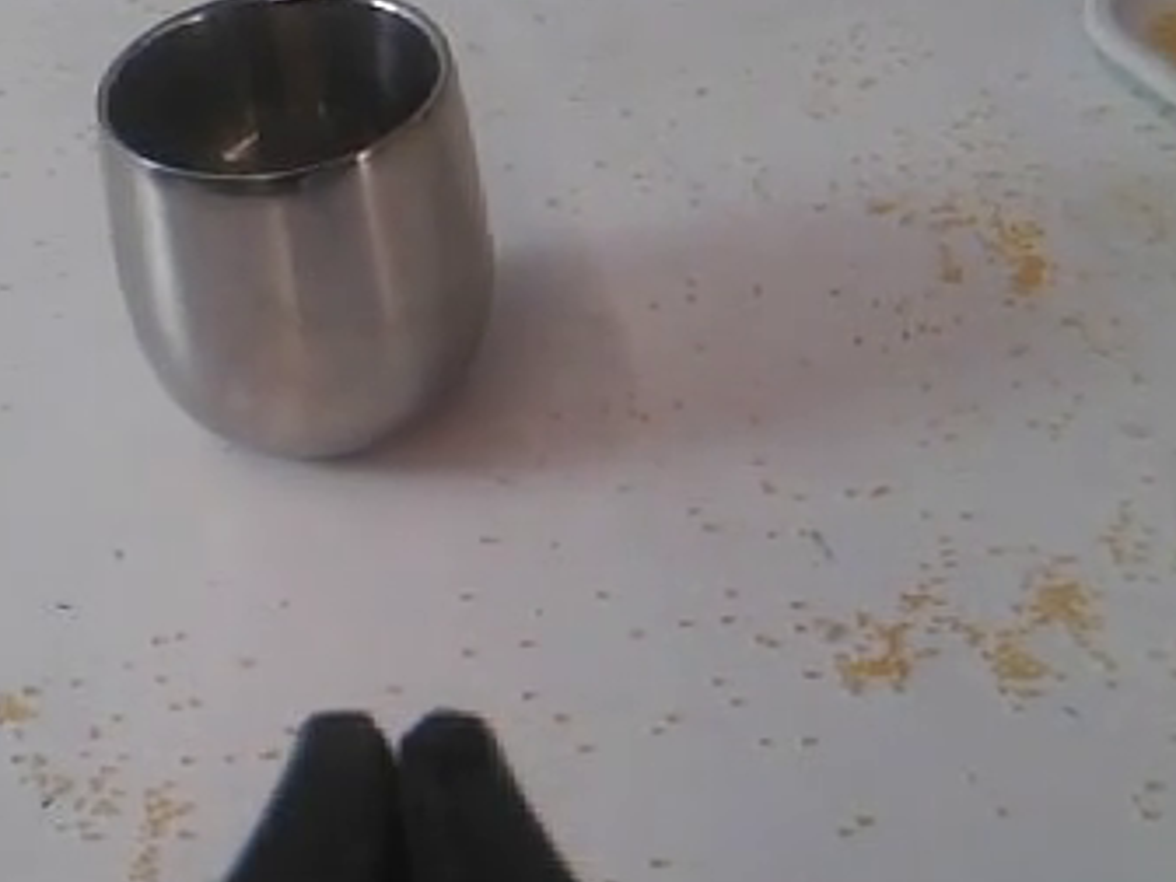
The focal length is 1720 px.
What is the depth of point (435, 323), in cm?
33.5
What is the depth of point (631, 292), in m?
0.38
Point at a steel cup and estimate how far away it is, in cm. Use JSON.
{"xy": [295, 215], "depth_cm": 30.4}
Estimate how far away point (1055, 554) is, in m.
0.31
